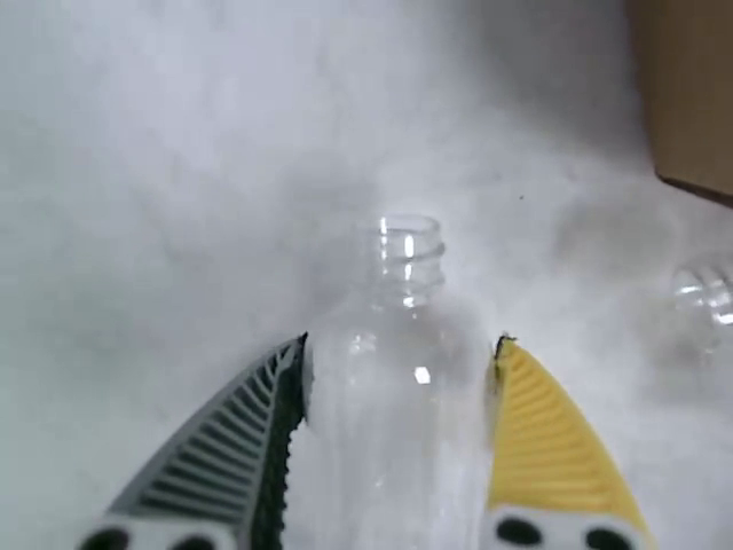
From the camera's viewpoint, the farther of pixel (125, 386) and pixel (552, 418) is pixel (125, 386).
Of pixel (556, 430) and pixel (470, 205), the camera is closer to pixel (556, 430).
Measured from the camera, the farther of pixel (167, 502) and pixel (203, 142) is pixel (203, 142).
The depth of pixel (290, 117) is 12.0 centimetres.
